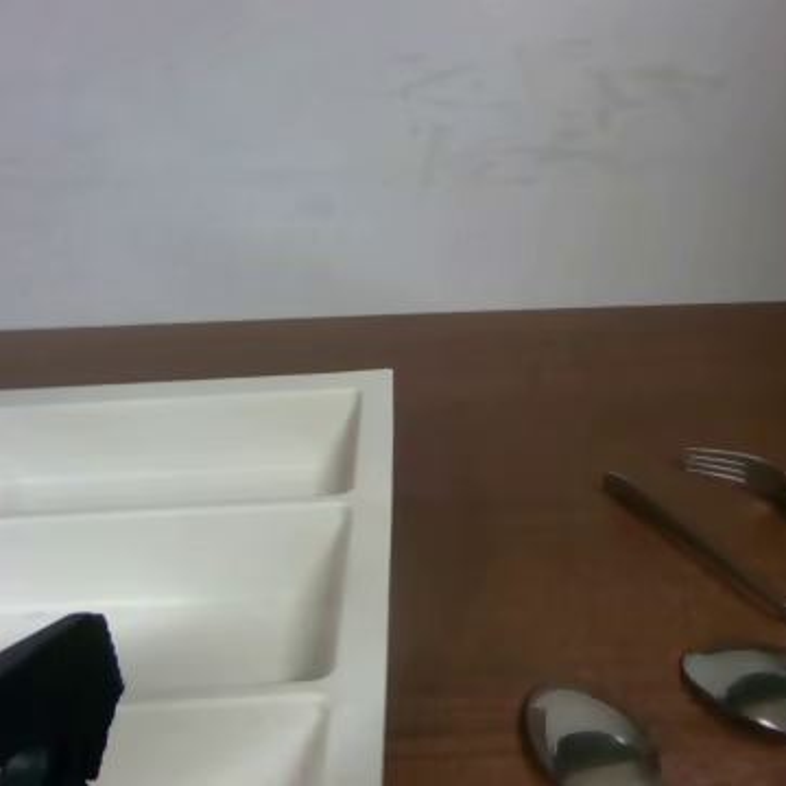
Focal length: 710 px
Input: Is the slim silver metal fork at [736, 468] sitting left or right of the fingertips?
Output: right
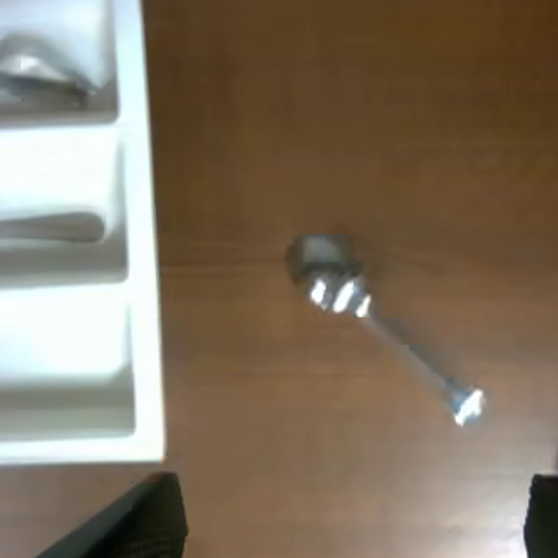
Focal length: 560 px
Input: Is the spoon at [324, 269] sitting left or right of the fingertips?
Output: left
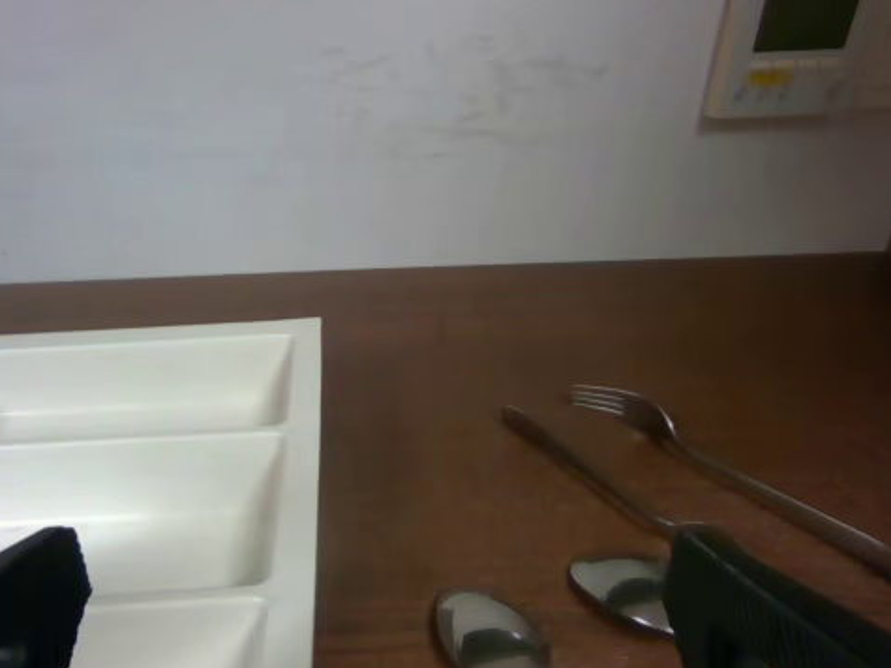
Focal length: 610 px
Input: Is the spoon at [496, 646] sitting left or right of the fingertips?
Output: right
